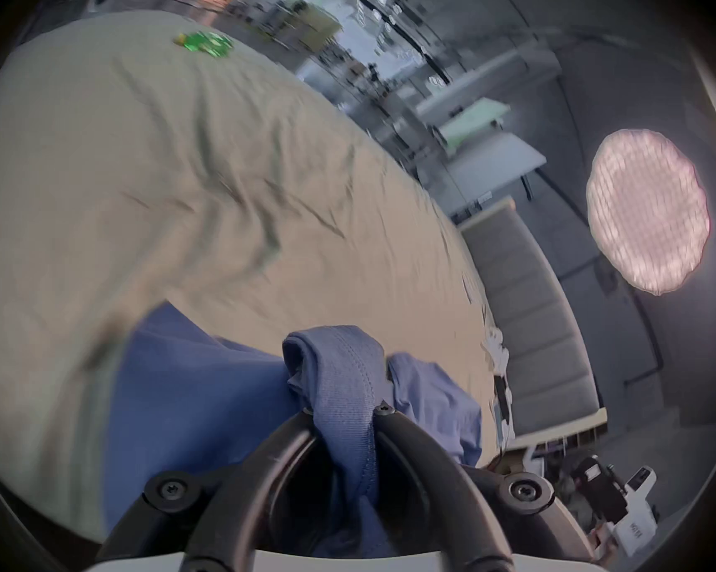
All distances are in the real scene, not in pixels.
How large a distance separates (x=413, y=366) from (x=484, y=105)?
16.044ft

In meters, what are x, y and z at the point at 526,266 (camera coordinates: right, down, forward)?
(0.779, -0.094, 0.921)

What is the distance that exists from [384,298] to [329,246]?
4.14 inches

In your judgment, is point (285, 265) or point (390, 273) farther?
point (390, 273)

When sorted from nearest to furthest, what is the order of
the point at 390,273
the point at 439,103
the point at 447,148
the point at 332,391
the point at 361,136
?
the point at 332,391 → the point at 390,273 → the point at 361,136 → the point at 447,148 → the point at 439,103

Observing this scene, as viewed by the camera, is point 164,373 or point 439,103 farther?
point 439,103

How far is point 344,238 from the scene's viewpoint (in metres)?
0.316

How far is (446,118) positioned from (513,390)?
602.7 centimetres

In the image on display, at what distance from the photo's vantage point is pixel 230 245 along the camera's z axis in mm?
180

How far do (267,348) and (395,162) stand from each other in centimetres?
91.2

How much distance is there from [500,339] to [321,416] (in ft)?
2.866

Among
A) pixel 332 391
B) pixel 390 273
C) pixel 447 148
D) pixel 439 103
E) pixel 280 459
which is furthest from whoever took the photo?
pixel 439 103

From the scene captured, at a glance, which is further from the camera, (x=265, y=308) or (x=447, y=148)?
(x=447, y=148)

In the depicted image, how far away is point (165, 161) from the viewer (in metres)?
0.153

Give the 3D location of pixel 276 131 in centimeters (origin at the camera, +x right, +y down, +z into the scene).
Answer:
(-12.9, -25.3, 31.7)

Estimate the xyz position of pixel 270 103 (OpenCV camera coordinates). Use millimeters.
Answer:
(-166, -360, 353)

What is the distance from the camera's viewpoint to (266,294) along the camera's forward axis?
0.188 meters

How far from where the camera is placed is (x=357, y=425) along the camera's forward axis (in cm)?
7.7

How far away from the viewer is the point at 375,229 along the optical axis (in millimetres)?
403

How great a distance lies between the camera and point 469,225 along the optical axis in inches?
49.96

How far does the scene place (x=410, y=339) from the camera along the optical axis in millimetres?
332

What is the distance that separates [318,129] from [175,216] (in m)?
0.420

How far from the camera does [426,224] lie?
0.706 m
